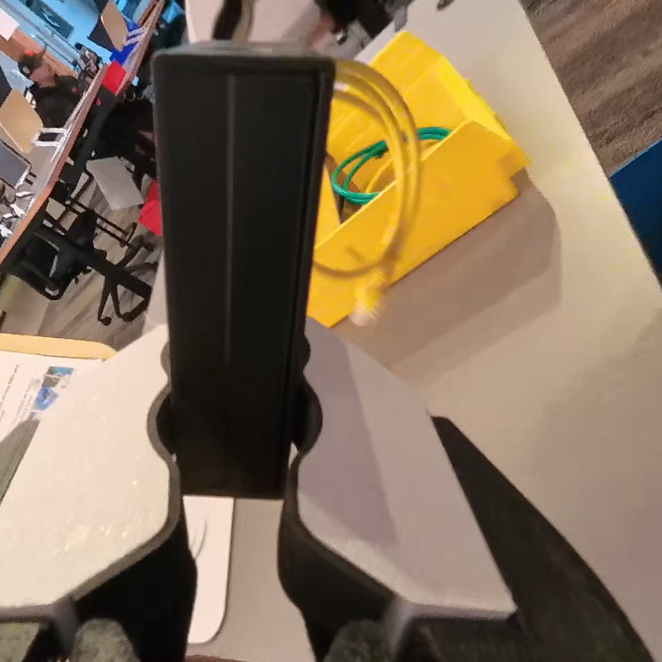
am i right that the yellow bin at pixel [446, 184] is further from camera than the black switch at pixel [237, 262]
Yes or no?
Yes.
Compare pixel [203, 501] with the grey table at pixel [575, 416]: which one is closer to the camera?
grey table at pixel [575, 416]
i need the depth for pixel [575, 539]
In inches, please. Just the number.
12.8
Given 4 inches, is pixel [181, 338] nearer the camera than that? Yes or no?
Yes.
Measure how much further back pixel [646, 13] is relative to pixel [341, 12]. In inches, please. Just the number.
49.3
